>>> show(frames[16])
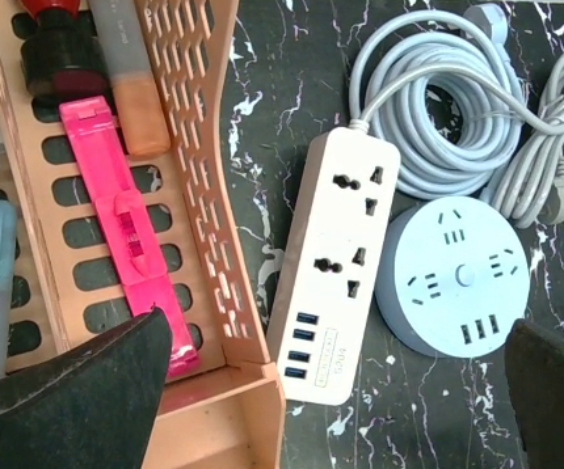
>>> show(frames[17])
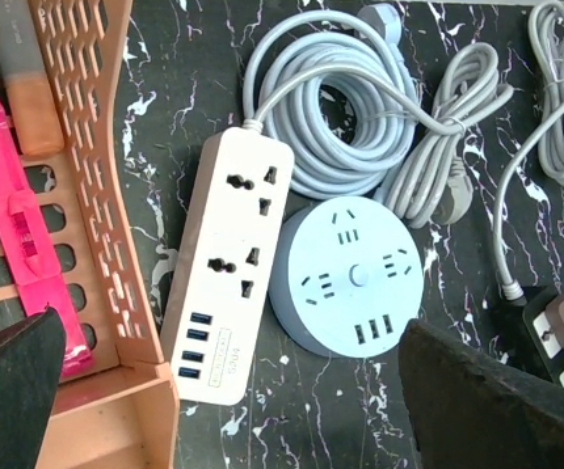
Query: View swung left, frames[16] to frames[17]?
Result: no
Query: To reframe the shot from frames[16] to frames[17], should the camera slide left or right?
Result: right
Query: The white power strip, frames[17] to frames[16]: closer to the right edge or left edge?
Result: right edge
